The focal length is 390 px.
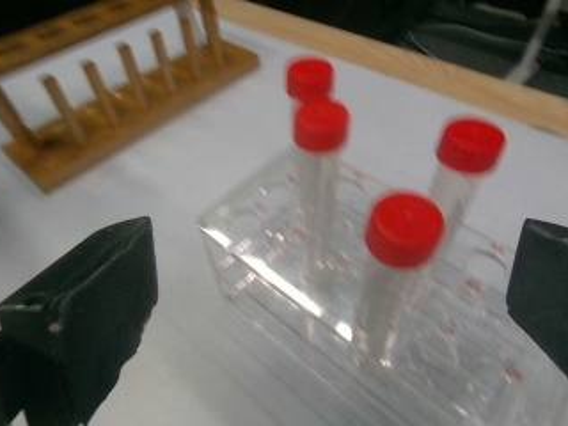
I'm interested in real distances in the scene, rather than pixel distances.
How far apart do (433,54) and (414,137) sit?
59.38 inches

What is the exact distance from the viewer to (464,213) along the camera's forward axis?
15.1cm

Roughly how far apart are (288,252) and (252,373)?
7.8 centimetres

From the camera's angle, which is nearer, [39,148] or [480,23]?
[39,148]

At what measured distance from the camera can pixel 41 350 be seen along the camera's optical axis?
0.184 ft

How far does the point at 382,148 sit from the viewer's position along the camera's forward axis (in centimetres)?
31.7

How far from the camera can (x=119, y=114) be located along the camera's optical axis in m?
0.335

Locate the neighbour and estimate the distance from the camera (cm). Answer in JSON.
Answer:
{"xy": [469, 146], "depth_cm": 12.4}

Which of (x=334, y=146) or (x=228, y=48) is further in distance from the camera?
(x=228, y=48)

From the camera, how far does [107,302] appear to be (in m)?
0.067

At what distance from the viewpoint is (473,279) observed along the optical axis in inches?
6.19

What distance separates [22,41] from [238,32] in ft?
0.805

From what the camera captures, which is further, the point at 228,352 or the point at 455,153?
the point at 228,352

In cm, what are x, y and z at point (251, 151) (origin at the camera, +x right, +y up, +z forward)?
(-2.7, 5.1, 32.2)

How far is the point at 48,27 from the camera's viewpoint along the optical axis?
297 mm

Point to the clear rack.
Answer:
[272,242]

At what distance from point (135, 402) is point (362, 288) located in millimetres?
137

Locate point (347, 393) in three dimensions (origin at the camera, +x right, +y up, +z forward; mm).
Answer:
(33, -93, 196)

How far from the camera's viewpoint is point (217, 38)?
357 millimetres
